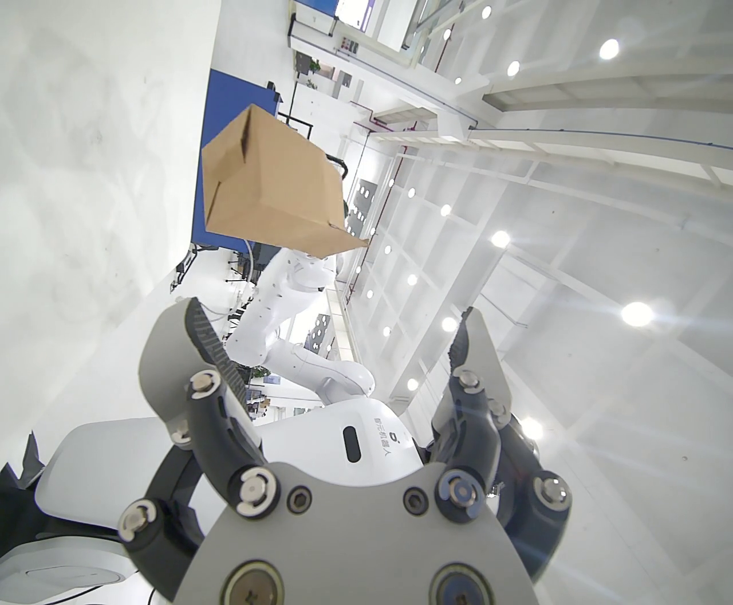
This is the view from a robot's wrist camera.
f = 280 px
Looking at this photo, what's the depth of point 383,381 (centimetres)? Roughly 722.0 cm.
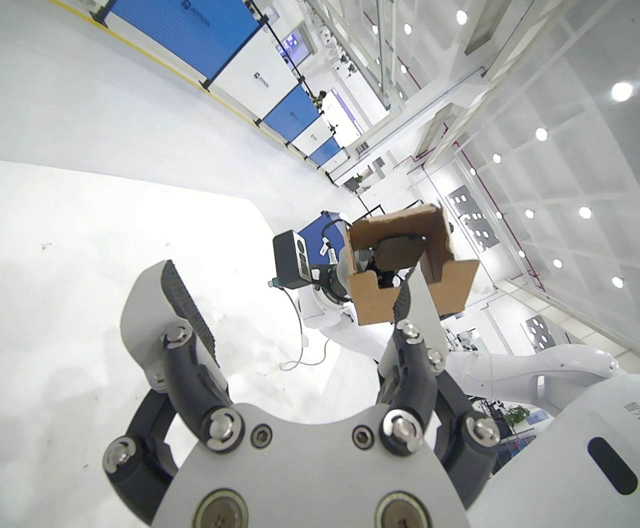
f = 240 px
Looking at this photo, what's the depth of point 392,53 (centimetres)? Roughly 525.3 cm.
